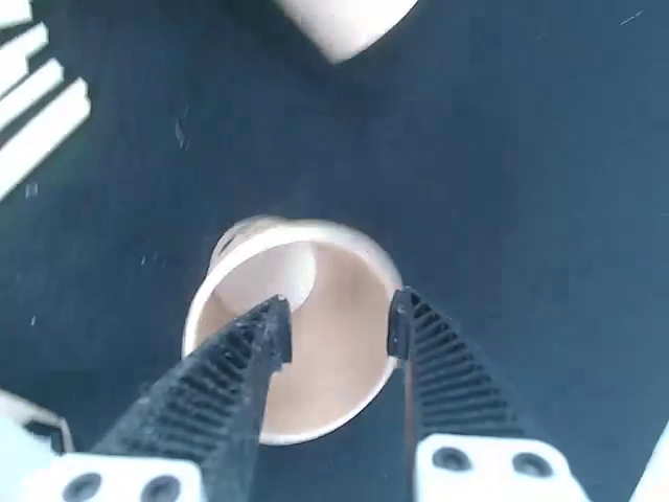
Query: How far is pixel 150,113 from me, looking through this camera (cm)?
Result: Around 20.9 centimetres.
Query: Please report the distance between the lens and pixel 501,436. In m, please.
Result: Around 0.084 metres.
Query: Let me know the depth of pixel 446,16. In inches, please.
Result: Close to 9.8 inches.
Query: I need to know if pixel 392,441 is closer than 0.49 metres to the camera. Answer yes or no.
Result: yes
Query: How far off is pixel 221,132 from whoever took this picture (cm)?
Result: About 22.1 centimetres.
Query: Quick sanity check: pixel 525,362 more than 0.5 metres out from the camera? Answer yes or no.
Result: no
